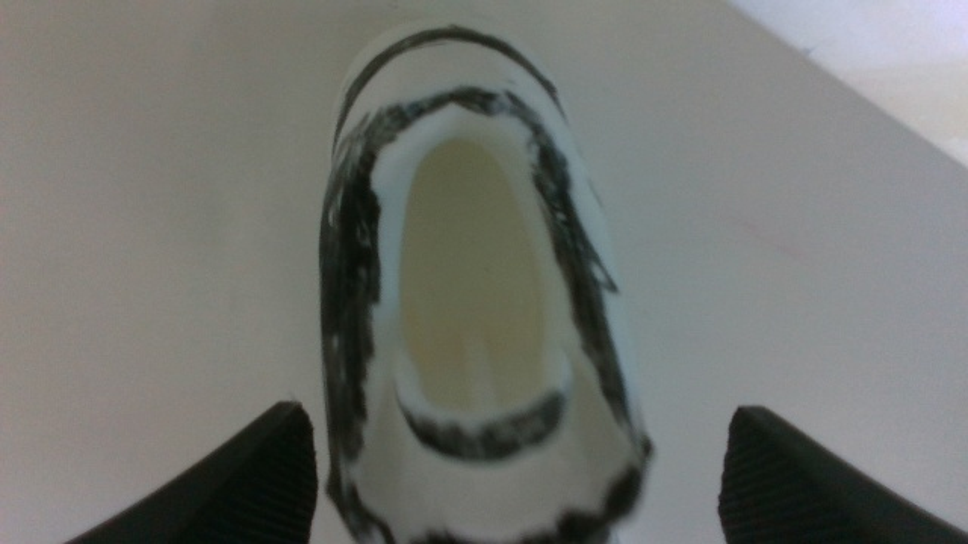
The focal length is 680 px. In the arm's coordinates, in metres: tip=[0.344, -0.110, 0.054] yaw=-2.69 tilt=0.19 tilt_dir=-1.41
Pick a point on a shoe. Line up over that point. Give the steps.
Shoe: at (477, 287)
Going straight down, the gripper lands at: (515, 459)
Error right in the picture ~ -0.005 m
Error up in the picture ~ 0.022 m
Picture right, in the arm's axes = (cos(yaw), sin(yaw)) = (cos(-2.69), sin(-2.69)) = (-0.900, -0.436)
Picture up, in the arm's axes = (-sin(yaw), cos(yaw)) = (0.436, -0.900)
Move = error right * picture right + error up * picture up = -0.005 * (-0.900, -0.436) + 0.022 * (0.436, -0.900) = (0.014, -0.018) m
Target = tip + move = (0.344, -0.110) + (0.014, -0.018) = (0.358, -0.128) m
Distance to move = sqrt(0.014**2 + (-0.018)**2) = 0.023 m
Lined up already (within 0.02 m)? 0.023 >= 0.02, so no
